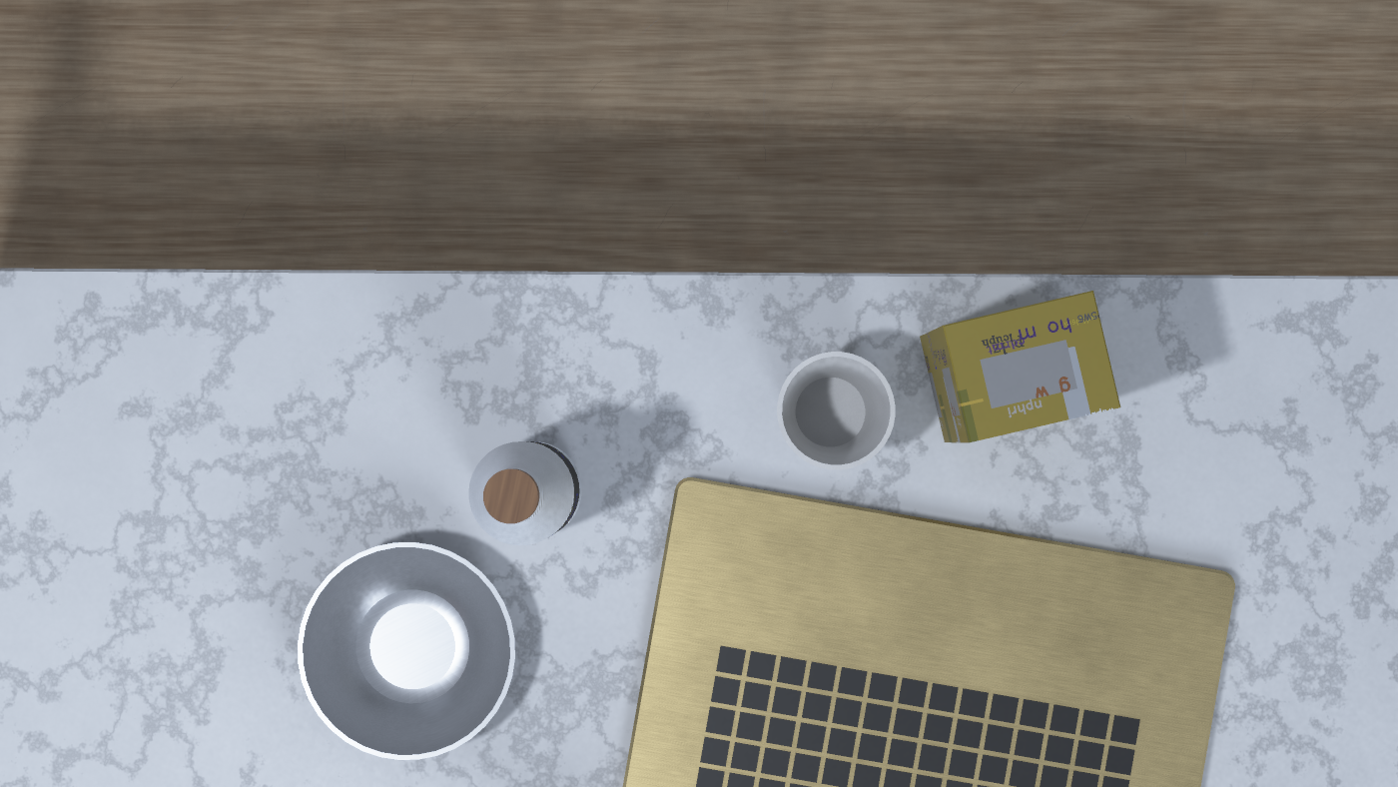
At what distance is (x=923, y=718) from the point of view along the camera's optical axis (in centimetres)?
184.9

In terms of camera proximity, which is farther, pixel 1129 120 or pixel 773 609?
pixel 1129 120

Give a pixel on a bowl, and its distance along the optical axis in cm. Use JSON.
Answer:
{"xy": [406, 650], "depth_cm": 185.8}

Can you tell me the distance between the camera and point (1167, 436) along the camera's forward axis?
1864 millimetres

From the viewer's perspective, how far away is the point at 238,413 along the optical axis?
6.116ft

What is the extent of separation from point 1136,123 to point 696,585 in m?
1.005

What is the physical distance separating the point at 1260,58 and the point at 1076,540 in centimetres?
96.4

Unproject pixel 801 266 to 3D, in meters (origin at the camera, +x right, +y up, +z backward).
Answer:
(0.092, 0.115, -2.698)

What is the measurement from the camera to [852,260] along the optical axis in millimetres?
2698

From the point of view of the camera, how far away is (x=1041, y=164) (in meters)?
2.699

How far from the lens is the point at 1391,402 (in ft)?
6.117

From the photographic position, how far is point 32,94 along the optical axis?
8.858 feet

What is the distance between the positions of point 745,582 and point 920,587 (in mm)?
108

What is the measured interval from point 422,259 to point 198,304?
83.7cm

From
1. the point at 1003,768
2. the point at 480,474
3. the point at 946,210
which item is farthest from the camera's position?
the point at 946,210

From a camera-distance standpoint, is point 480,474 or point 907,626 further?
point 907,626

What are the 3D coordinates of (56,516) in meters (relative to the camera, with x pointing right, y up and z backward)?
(-0.400, -0.077, -1.863)

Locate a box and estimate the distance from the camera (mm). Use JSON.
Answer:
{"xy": [1020, 369], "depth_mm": 1688}

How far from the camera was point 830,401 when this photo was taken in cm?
186.0
